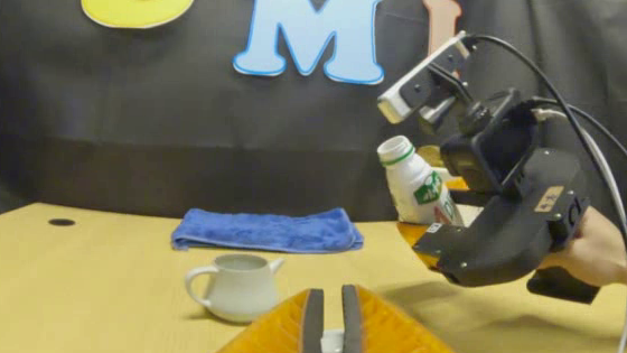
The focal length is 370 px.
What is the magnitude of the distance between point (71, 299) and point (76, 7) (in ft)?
2.531

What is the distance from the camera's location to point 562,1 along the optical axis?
2.616ft

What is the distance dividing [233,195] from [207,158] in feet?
0.377

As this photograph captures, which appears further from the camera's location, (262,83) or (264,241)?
(262,83)

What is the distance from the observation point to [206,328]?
1.174ft

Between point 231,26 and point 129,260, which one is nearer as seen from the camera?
point 129,260

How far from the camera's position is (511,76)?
95.6cm

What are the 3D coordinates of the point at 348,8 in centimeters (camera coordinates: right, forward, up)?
(9.1, 84.2, 50.0)

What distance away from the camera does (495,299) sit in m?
0.439

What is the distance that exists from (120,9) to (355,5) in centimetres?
61.6

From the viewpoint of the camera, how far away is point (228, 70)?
0.784m

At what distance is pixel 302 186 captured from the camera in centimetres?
86.4

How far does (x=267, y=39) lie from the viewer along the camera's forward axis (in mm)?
798

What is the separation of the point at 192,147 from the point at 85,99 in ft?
0.977

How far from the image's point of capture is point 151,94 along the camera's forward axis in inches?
29.29

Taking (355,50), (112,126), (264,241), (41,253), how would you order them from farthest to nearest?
(355,50), (112,126), (264,241), (41,253)

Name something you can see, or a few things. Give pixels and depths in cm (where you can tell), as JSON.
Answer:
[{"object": "small white ceramic teapot", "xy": [236, 285], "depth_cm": 37.2}, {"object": "light wooden counter", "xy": [55, 327]}, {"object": "bottle", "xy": [415, 182]}, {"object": "folded blue towel", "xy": [268, 230], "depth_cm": 68.0}]

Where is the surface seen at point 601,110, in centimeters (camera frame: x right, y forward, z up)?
(79.6, 73.5, 17.7)
